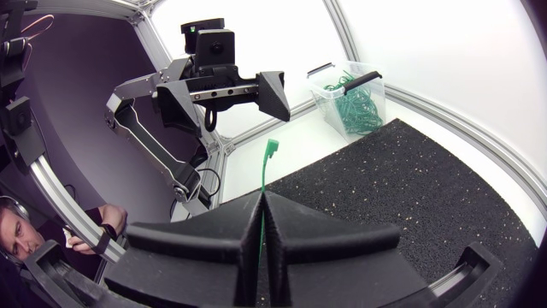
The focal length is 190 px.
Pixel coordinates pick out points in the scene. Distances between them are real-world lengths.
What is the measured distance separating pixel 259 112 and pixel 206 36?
0.648 meters

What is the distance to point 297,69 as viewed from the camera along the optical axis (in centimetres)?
77.3

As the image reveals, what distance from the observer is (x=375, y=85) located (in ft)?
1.414

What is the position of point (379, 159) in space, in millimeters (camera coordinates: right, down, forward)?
(269, 36, 400)

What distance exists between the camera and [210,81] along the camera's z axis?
215mm

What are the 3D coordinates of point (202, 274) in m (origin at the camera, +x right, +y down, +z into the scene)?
(-0.013, 0.028, 0.033)

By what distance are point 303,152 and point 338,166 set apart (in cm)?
15.4

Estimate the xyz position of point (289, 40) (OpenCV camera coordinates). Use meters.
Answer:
(0.097, -0.425, 0.714)

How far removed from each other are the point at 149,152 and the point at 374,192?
531mm

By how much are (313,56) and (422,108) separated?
49.2 cm

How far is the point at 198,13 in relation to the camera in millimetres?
622

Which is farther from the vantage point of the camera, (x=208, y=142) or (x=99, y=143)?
(x=99, y=143)

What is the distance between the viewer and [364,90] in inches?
17.57

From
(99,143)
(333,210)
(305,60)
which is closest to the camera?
(333,210)

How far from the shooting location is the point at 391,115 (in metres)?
0.525

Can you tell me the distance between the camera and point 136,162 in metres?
1.477

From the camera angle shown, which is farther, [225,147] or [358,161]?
[225,147]

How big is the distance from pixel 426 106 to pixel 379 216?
1.228 ft

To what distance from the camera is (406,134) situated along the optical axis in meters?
0.409

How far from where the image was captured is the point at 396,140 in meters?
0.415

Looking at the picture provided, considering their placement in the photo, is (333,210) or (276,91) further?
(333,210)

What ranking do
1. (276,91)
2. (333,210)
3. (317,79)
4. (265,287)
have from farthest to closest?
(317,79), (333,210), (265,287), (276,91)

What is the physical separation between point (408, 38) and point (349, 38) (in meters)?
0.337
